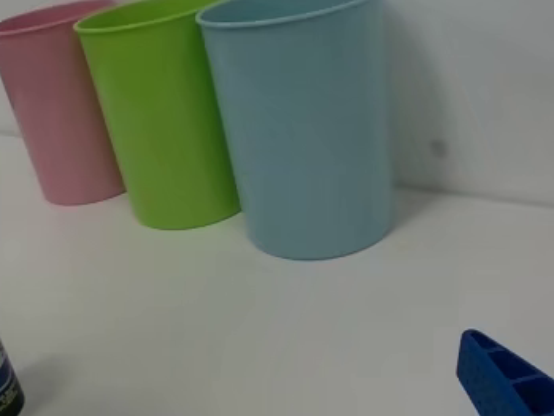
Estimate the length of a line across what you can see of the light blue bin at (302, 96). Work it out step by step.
True size ≈ 14.3 cm
Edge pixels: (228, 139), (386, 105)
Size in the image = sqrt((386 - 228)^2 + (139 - 105)^2) = 162 px
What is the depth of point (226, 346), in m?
0.48
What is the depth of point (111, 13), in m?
0.70
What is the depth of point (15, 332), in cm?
55.6
